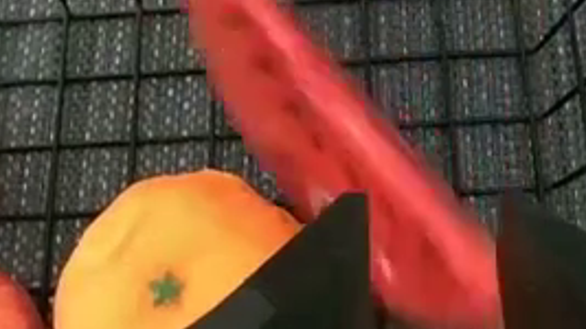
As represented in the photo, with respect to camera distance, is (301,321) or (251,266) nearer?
(301,321)

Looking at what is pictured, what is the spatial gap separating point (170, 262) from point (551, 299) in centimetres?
13.0

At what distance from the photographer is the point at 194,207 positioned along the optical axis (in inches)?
7.90

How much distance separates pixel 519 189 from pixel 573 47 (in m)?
0.057

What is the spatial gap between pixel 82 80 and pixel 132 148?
0.109 ft

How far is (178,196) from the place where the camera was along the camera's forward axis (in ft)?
0.666

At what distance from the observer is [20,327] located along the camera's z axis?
0.209m

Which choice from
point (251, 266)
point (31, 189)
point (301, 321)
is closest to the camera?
point (301, 321)

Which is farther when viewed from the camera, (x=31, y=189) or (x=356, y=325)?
(x=31, y=189)

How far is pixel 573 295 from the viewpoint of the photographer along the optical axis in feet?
0.242

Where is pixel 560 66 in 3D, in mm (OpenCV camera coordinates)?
(98, -36, 249)

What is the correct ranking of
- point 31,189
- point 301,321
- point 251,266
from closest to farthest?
point 301,321 → point 251,266 → point 31,189

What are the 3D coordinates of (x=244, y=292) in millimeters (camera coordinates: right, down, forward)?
(-5, 13, 74)

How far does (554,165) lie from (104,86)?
0.166 m

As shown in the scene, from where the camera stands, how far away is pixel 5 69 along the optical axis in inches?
10.92

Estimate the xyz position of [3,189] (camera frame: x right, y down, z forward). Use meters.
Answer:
(-0.102, 0.008, 0.267)

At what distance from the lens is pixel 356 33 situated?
0.262 metres

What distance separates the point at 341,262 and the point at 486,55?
0.624 ft

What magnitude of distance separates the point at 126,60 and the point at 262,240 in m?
0.109

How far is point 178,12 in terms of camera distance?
0.892ft

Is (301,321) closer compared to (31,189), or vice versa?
(301,321)

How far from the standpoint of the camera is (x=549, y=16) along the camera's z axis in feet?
0.831

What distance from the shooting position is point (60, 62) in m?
0.275
